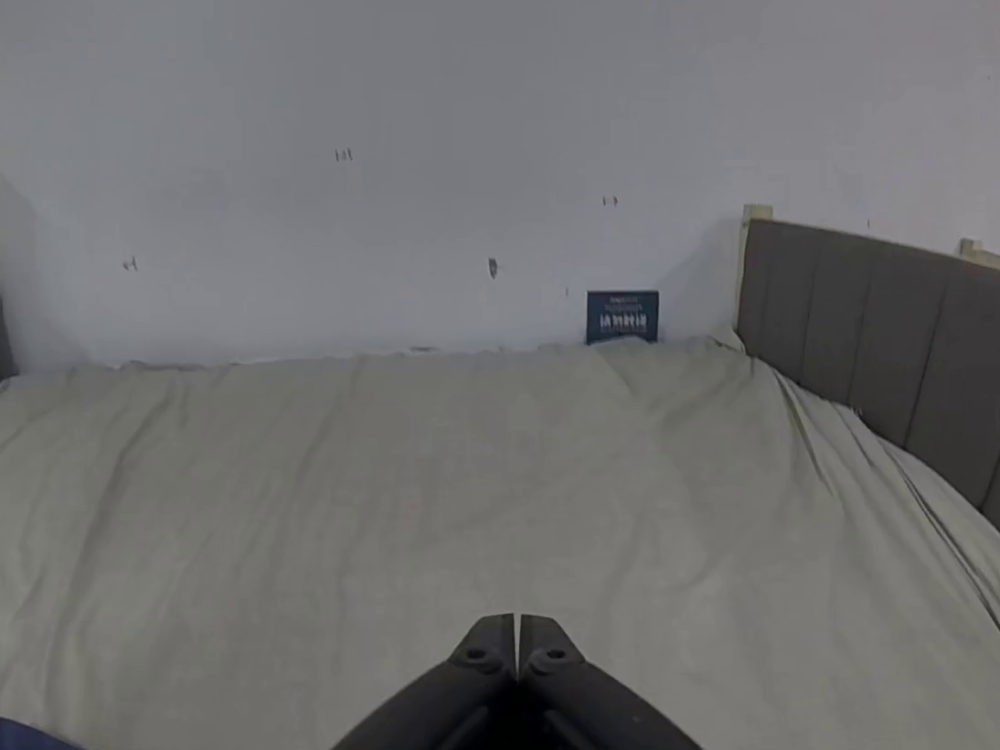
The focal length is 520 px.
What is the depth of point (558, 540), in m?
0.512
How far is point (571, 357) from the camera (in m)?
1.069
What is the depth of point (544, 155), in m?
1.075
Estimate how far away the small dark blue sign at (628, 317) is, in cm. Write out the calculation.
True size ≈ 17.4 cm
Edges: (587, 317), (657, 317)
Size in the image = 657 − 587 = 70 px
Depth = focal length × true size ÷ size in the image = 520 × 17.4 ÷ 70 = 129.3 cm
